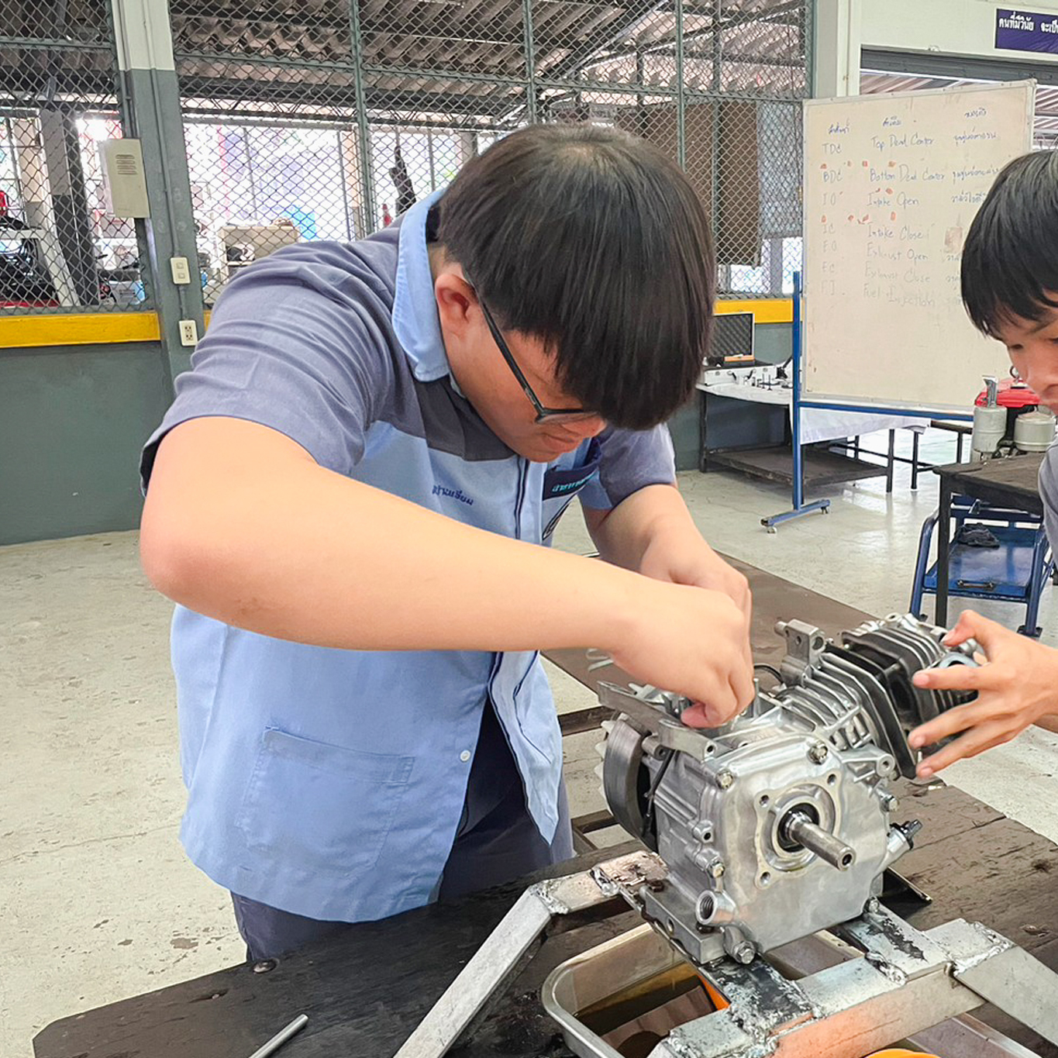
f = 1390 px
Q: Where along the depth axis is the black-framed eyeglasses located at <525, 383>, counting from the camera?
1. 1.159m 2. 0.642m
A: 1
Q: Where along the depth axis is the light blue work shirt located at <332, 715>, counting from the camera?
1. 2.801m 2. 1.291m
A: 2
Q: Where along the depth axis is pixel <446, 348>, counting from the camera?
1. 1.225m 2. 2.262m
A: 1
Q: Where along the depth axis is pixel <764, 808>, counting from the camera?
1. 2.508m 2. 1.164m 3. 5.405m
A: 2
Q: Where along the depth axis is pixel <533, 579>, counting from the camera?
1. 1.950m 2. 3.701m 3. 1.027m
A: 3
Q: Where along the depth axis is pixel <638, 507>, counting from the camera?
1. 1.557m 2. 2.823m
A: 1
